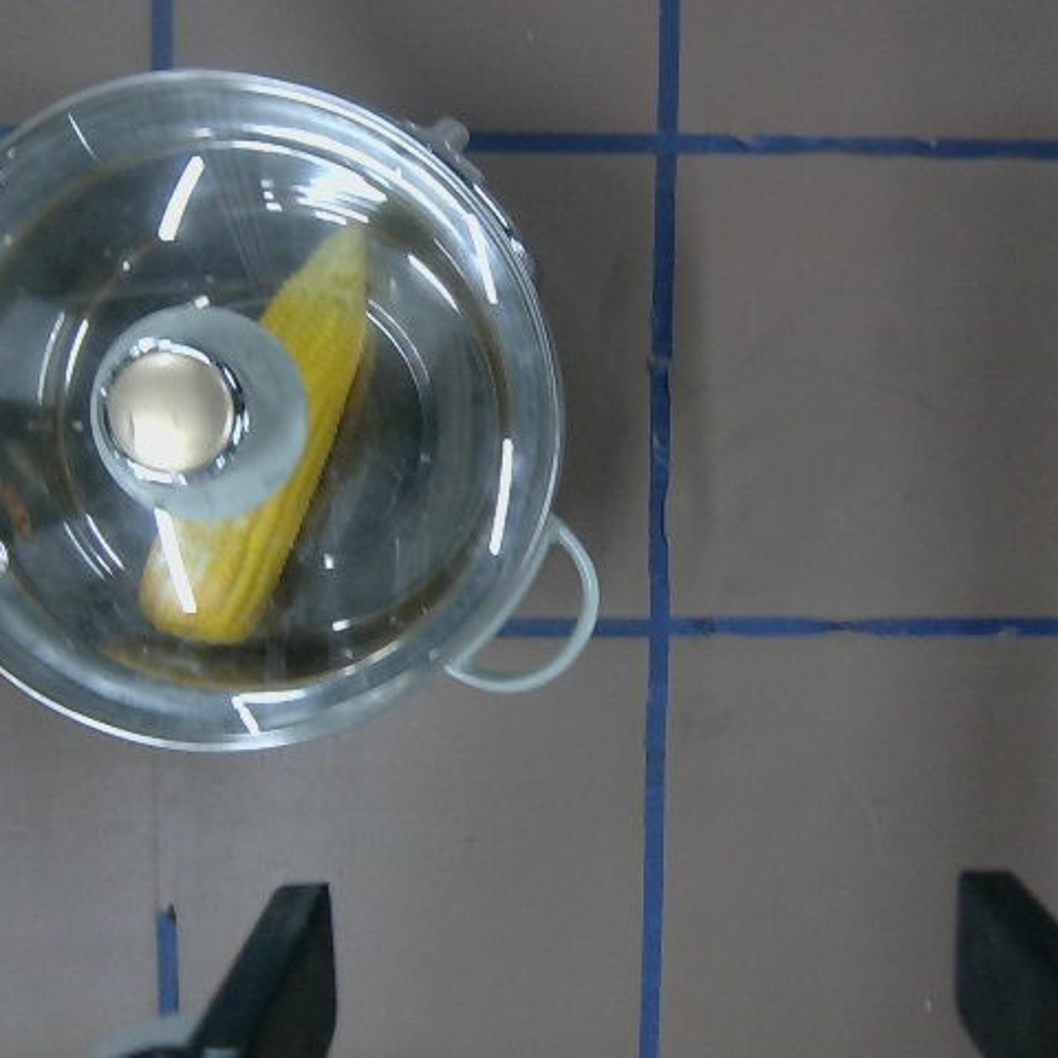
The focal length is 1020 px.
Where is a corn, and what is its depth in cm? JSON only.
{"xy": [212, 578], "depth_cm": 41.1}
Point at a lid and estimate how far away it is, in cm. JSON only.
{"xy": [217, 380], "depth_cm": 30.8}
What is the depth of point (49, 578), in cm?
40.0
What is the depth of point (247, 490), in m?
0.331
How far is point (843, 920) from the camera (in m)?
0.524
